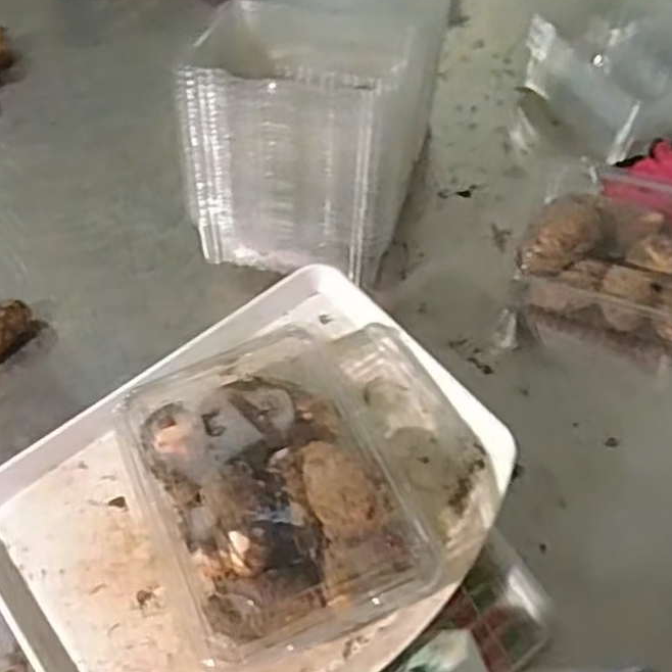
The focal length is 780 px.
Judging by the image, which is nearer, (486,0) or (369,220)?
(369,220)

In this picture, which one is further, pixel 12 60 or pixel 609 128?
pixel 12 60

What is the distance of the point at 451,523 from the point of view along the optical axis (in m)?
0.46

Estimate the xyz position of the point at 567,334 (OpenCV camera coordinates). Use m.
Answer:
(0.194, -0.001, 0.671)

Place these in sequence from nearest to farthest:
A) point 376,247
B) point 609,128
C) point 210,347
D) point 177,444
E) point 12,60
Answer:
point 177,444 < point 210,347 < point 376,247 < point 609,128 < point 12,60

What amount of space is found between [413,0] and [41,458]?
462mm

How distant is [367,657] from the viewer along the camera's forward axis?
41.2cm

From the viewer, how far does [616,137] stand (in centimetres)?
71.3

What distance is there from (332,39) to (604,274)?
11.18 inches

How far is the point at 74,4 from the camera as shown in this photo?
0.88 m

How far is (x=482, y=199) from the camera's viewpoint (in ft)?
2.42

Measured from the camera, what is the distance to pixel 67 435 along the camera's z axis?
1.586 feet

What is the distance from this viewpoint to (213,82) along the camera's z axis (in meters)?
0.55

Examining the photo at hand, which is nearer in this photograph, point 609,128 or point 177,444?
point 177,444

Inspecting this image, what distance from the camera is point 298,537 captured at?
1.378ft

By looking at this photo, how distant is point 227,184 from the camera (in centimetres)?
60.5

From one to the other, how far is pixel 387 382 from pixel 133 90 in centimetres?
48.4

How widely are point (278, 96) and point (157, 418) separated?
0.25m

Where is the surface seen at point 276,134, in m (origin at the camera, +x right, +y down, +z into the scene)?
(-0.043, -0.144, 0.563)

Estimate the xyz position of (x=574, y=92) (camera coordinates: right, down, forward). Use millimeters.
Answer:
(215, -219, 733)

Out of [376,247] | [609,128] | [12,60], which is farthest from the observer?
[12,60]

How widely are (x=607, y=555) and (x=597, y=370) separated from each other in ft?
0.50

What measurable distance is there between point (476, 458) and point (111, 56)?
0.62 meters
